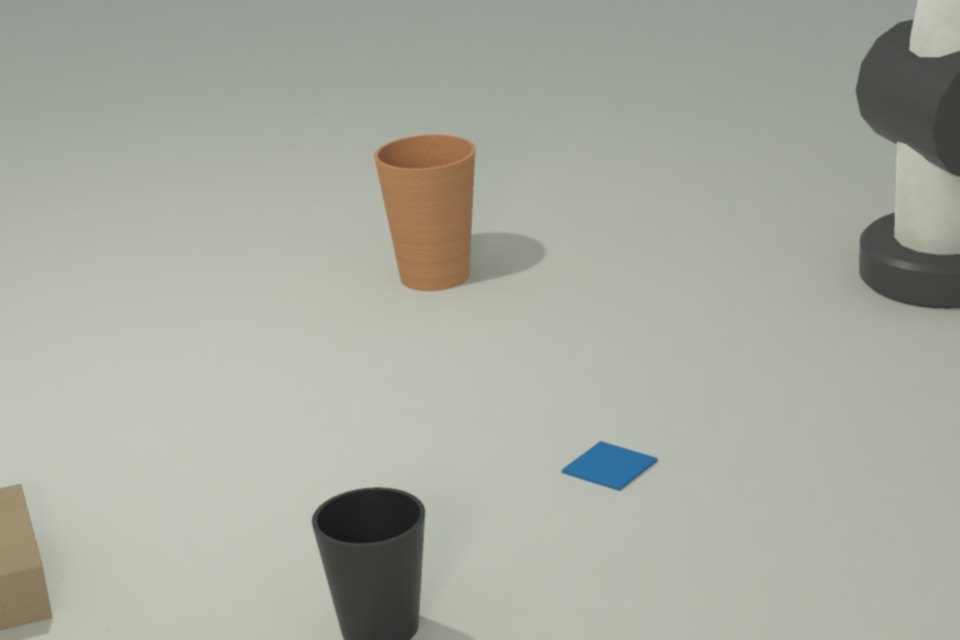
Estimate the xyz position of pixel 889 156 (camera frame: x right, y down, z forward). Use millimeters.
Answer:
(376, -150, 1773)

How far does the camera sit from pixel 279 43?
87.70 inches

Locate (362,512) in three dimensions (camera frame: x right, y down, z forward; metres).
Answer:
(-0.069, 0.113, 1.130)

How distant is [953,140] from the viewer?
1414 millimetres

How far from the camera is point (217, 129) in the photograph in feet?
6.448

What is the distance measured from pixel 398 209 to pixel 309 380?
0.178 m

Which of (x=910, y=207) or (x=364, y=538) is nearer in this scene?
(x=364, y=538)

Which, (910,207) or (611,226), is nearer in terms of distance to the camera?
(910,207)

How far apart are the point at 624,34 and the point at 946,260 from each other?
0.779 m

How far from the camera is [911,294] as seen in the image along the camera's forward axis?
4.837ft

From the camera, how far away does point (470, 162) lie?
1.530 m

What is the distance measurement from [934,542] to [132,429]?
1.856 ft

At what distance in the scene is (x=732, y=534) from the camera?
3.936 ft

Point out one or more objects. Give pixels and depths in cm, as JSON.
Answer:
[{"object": "cup", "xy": [375, 570], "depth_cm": 108.0}]

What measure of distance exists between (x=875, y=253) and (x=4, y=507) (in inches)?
27.05

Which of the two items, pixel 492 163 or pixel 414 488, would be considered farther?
pixel 492 163

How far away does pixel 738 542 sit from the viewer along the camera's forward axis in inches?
46.88

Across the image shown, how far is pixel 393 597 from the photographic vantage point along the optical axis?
1093 millimetres
